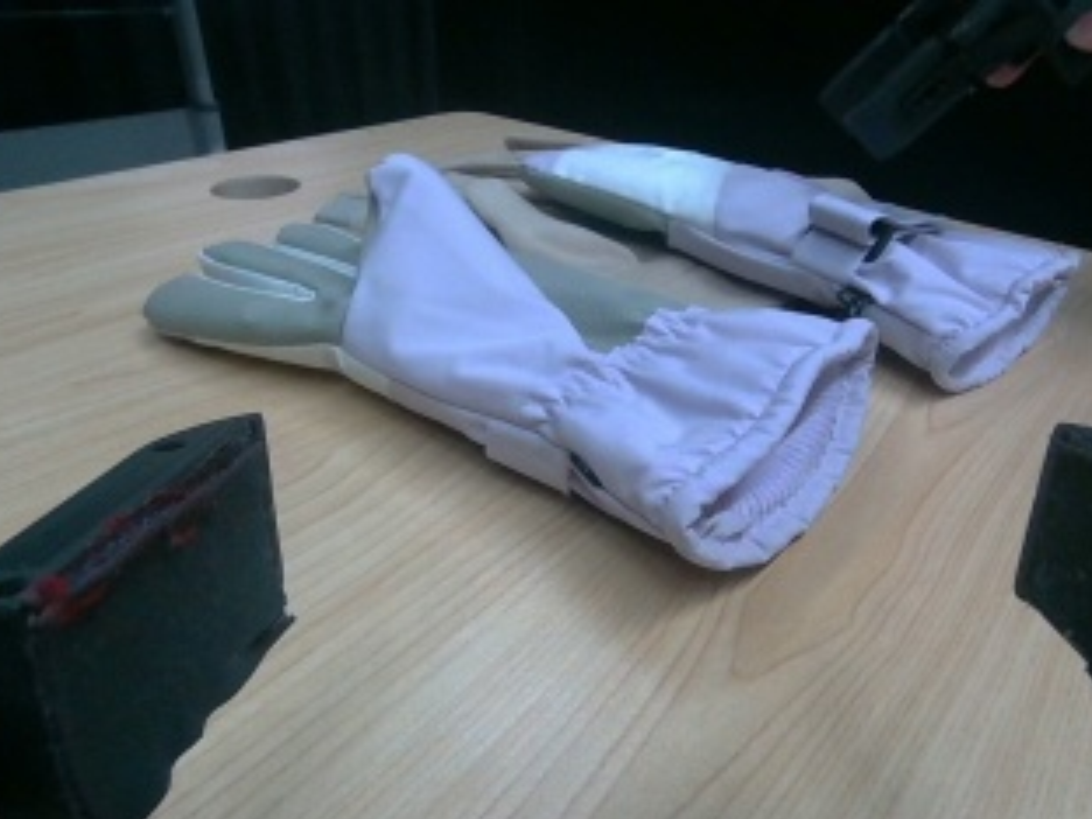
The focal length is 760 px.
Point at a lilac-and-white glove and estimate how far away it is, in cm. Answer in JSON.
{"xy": [957, 288], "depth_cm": 26.3}
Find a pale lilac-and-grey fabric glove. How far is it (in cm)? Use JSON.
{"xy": [694, 428], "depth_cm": 18.9}
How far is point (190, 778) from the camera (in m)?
0.137
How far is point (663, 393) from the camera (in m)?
0.197
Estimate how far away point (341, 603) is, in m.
0.175
